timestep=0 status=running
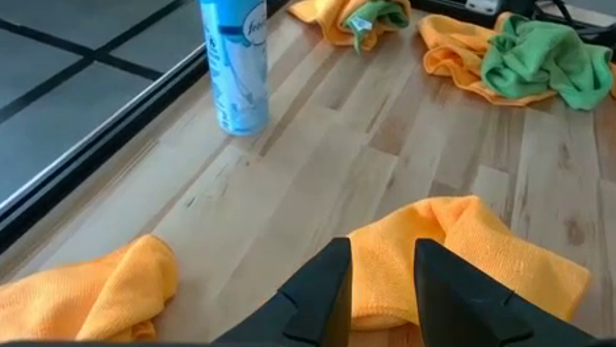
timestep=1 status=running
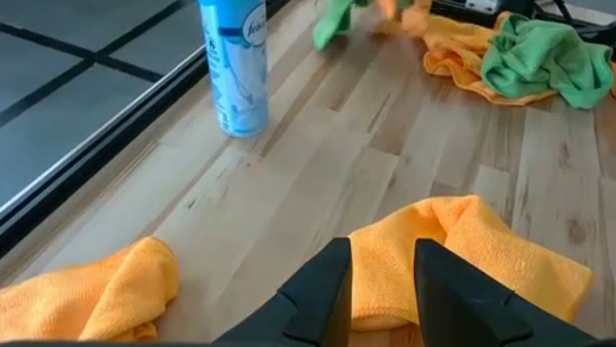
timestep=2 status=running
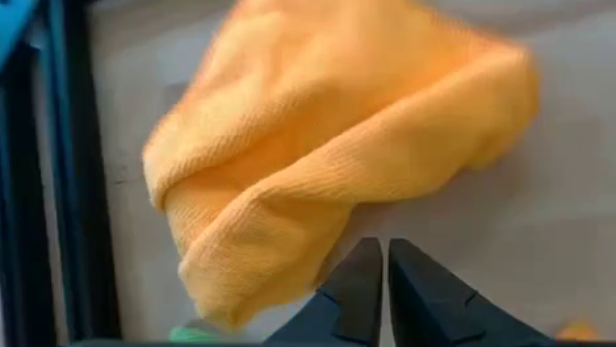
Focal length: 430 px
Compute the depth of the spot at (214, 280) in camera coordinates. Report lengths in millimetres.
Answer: 176 mm
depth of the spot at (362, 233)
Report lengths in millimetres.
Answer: 220 mm
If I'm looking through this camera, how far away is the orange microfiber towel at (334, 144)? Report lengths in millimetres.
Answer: 171 mm
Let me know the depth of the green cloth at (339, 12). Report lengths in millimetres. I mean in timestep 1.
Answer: 610 mm
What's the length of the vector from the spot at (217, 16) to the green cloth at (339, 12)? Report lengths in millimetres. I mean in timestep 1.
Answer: 269 mm
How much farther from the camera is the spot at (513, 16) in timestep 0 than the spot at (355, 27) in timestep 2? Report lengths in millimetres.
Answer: 439 mm
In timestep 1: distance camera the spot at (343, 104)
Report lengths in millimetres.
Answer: 539 mm
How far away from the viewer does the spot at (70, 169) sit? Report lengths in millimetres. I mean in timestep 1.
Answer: 434 mm
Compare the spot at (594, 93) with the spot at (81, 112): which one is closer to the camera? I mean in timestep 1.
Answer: The spot at (594, 93)
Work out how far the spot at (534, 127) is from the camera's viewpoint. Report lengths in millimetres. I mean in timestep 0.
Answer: 520 mm
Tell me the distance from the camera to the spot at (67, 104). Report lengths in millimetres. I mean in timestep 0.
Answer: 1870 mm
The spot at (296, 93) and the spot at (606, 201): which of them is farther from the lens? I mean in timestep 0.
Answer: The spot at (296, 93)
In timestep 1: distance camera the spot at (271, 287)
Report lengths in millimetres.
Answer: 361 mm
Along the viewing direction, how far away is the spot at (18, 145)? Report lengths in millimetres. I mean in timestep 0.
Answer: 1693 mm
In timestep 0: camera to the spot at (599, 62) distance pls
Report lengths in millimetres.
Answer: 547 mm
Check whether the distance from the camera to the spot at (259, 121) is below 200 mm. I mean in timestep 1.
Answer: No
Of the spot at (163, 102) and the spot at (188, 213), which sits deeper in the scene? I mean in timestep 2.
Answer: The spot at (163, 102)
